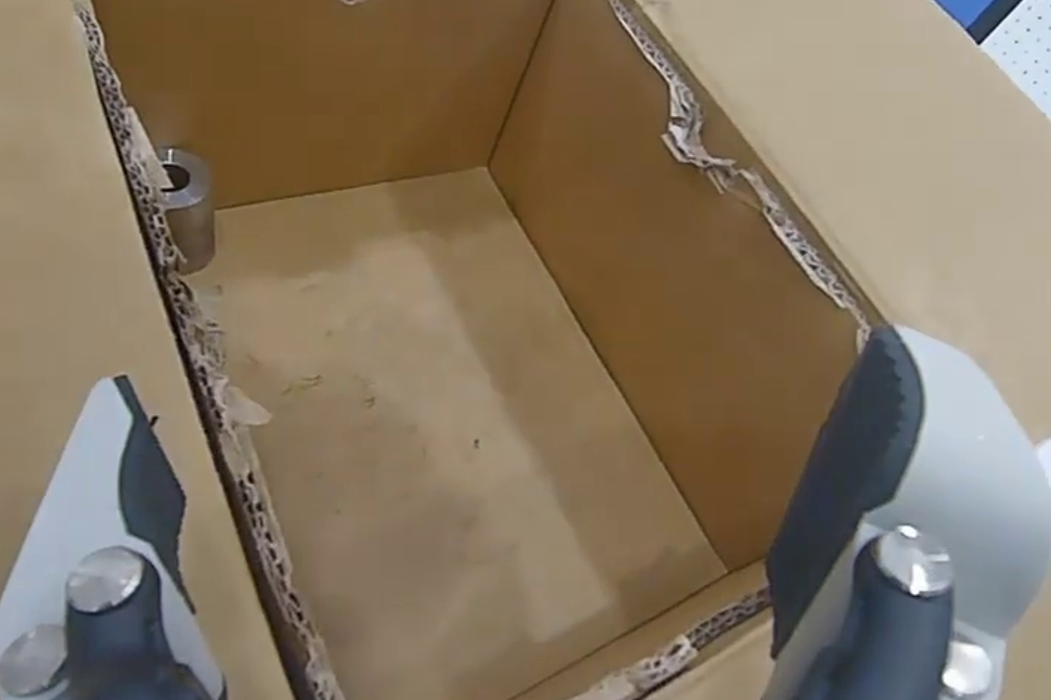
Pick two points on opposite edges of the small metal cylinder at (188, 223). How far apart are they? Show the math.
Real size ~ 6.0 cm
Edge pixels: (184, 151), (192, 271)
Size in pixels = sqrt((192 - 184)**2 + (271 - 151)**2) = 120 px
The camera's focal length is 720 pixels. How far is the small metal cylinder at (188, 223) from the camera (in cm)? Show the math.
Depth = focal length * real size / size in pixels = 720 * 6.0 / 120 = 36.0 cm
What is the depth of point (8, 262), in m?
0.178
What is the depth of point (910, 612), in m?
0.071
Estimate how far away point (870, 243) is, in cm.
29.4
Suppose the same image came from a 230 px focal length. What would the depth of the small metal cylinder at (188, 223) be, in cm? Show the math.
Depth = focal length * real size / size in pixels = 230 * 6.0 / 120 = 11.5 cm
